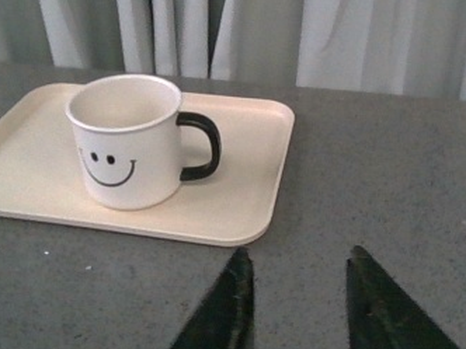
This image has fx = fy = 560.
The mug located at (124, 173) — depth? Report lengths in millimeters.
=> 450 mm
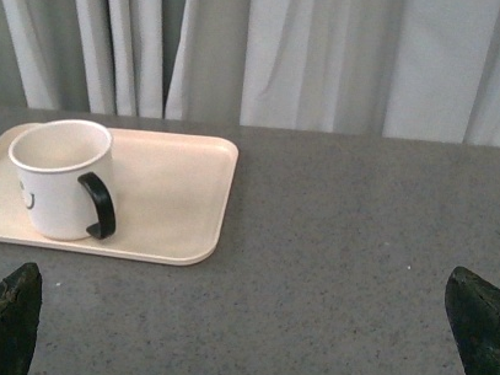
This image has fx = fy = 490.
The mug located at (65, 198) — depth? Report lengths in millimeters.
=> 443 mm
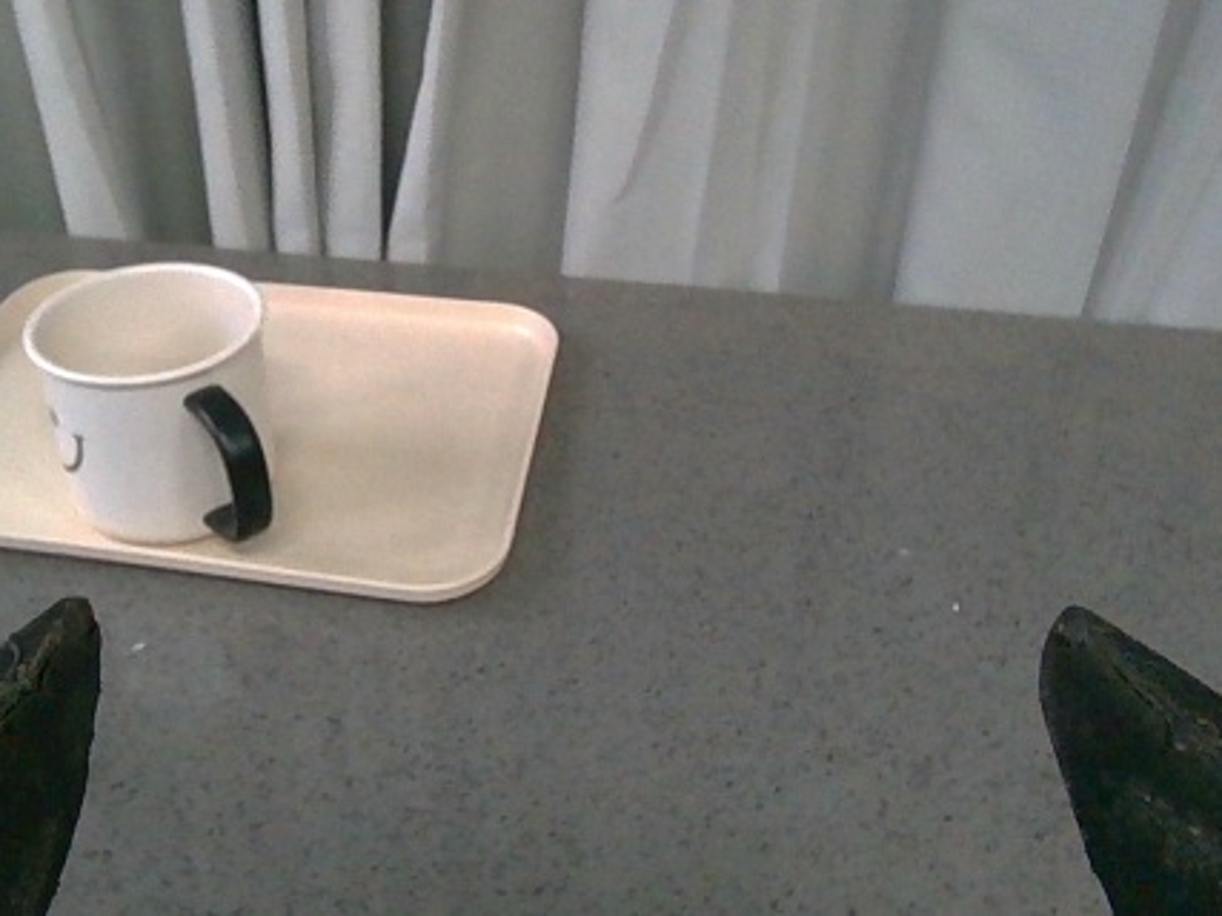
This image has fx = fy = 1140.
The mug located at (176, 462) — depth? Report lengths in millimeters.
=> 449 mm
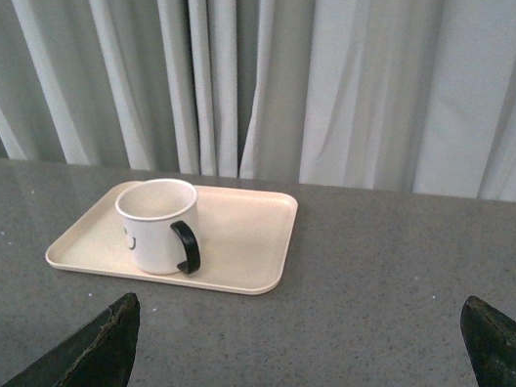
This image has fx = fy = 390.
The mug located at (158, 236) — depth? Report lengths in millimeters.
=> 438 mm
